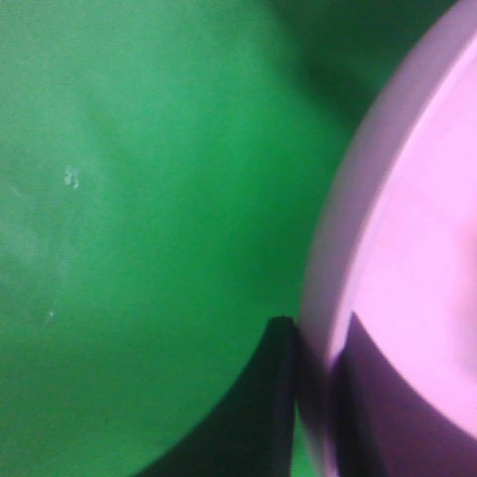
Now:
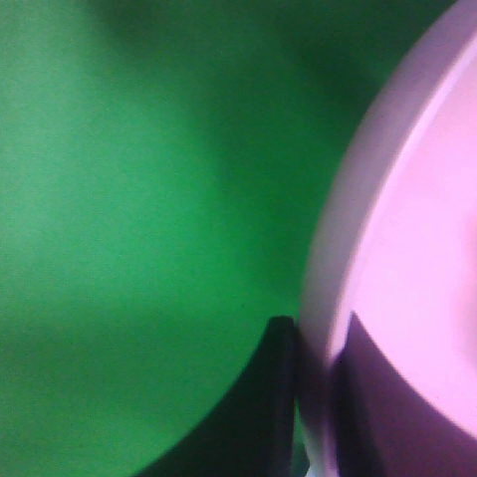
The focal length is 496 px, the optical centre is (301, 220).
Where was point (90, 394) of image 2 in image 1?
hidden
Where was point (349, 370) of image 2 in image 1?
on the gripper
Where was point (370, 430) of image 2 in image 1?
on the gripper
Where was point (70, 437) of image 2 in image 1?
hidden
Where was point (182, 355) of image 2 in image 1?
hidden
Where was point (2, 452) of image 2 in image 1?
[221, 369]
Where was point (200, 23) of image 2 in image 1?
[353, 33]
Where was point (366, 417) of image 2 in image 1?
on the gripper
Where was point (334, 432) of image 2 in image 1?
on the gripper
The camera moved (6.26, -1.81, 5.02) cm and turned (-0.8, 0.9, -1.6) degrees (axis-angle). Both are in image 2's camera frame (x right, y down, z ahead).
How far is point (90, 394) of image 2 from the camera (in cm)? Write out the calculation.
In image 1: hidden, so can't triangulate
Depth ≈ 19.1 cm
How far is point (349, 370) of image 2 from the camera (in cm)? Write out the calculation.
In image 1: it moves with the camera, so can't triangulate
Depth ≈ 8.9 cm
